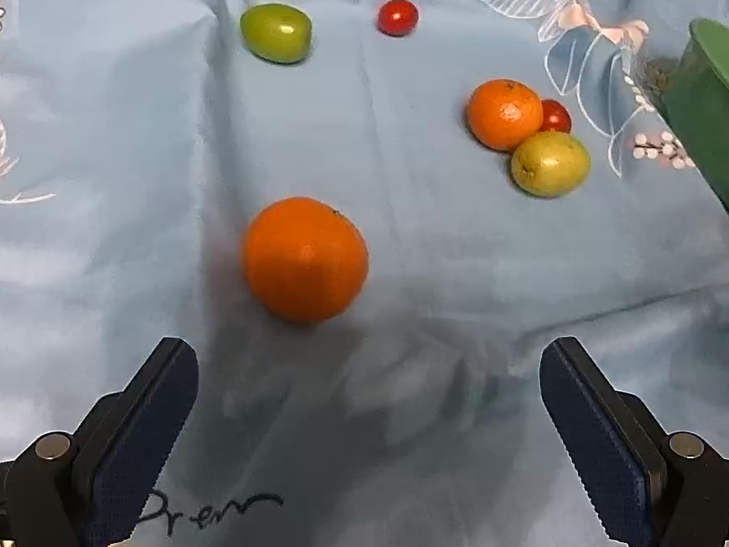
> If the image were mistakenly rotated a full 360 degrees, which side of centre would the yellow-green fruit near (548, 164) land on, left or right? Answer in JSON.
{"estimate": "right"}
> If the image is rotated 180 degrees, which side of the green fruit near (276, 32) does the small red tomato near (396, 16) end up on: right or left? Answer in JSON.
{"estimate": "left"}
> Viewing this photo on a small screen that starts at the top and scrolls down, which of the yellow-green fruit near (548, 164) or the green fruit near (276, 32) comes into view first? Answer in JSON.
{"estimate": "the green fruit"}
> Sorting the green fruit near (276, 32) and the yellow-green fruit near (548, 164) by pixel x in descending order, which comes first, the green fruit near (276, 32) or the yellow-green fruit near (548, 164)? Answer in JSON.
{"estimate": "the yellow-green fruit"}
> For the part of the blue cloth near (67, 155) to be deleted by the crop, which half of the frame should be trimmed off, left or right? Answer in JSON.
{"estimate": "left"}
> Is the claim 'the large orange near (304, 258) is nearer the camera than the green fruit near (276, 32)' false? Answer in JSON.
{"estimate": "no"}
